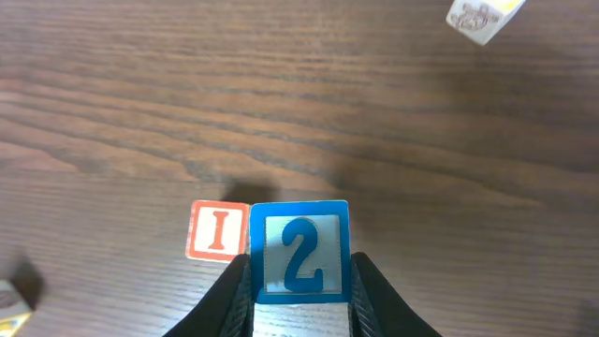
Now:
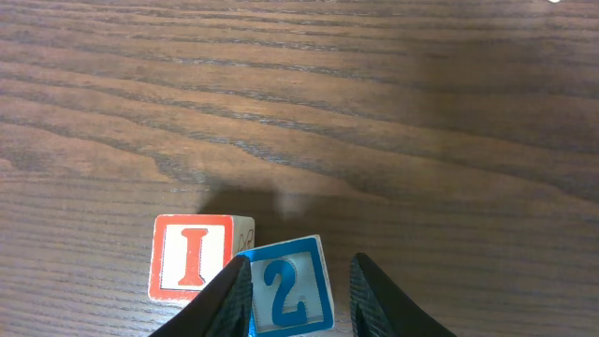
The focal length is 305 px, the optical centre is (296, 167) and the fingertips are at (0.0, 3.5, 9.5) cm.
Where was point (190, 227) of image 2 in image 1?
[217, 210]
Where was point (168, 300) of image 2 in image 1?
[200, 259]
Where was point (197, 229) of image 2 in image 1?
[221, 212]
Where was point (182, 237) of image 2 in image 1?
[211, 216]
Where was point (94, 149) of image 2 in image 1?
[137, 156]
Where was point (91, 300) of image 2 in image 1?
[139, 267]
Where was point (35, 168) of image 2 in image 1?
[94, 171]
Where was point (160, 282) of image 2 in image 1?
[195, 246]
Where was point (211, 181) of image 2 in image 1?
[225, 180]
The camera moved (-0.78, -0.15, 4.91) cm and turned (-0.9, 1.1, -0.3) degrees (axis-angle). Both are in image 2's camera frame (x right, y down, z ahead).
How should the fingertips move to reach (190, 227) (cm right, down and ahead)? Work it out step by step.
Match in image 1: (217, 210)
Lens distortion: small
With the camera's turn undone = (217, 210) rotated by (0.9, -1.1, 0.3) degrees = (211, 205)
Disparity in y = 205 - 227 = -22 px
Pixels from centre = 205 - 167 = 38 px
Depth = (focal length · move down - pixels from centre · move ahead) / disparity = (305 · (-0.15) - 38 · 4.91) / (-22) = (-45.75 - 186.58) / (-22) = -232.33 / (-22) = 10.6 cm
Right of the camera = (x - centre x) · depth / focal length = (190 - 296) · 10.6 / 305 = -3.7 cm
Down from the camera = (y - centre y) · depth / focal length = (227 - 167) · 10.6 / 305 = 2.1 cm
Offset = (right, down, depth) - fingertips = (-3.7, 2.1, 10.6) - (0.0, 3.5, 9.5) = (-3.7, -1.4, 1.1) cm
Would closing now pinch that exact spot? no
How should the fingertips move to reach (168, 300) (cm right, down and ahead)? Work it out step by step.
Match in image 1: (200, 259)
Lens distortion: small
With the camera's turn undone = (200, 259) rotated by (0.9, -1.1, 0.3) degrees = (194, 254)
Disparity in y = 254 - 300 = -46 px
Pixels from centre = 254 - 167 = 87 px
Depth = (focal length · move down - pixels from centre · move ahead) / disparity = (305 · (-0.15) - 87 · 4.91) / (-46) = (-45.75 - 427.17) / (-46) = -472.92 / (-46) = 10.3 cm
Right of the camera = (x - centre x) · depth / focal length = (168 - 296) · 10.3 / 305 = -4.3 cm
Down from the camera = (y - centre y) · depth / focal length = (300 - 167) · 10.3 / 305 = 4.5 cm
Offset = (right, down, depth) - fingertips = (-4.3, 4.5, 10.3) - (0.0, 3.5, 9.5) = (-4.3, 1.0, 0.8) cm
Would closing now pinch that exact spot? maybe
